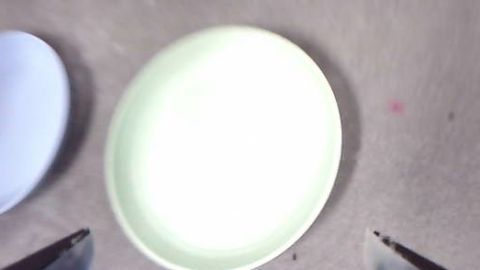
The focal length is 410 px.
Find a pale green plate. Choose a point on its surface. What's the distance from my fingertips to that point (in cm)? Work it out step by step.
Where the fingertips would meet: at (237, 240), depth: about 13.4 cm
Pale green plate: at (223, 148), depth: about 35.0 cm
Forward = object depth - fingertip depth = 35.0 - 13.4 = 21.6 cm
Right of the fingertips: about -1.2 cm
Down from the fingertips: about -3.6 cm
Straight-line distance = sqrt(forward^2 + right^2 + down^2) = sqrt(21.6^2 + (-1.2)^2 + (-3.6)^2) = 21.9 cm
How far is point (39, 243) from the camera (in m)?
0.40
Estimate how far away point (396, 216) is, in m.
0.29
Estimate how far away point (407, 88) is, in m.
0.30
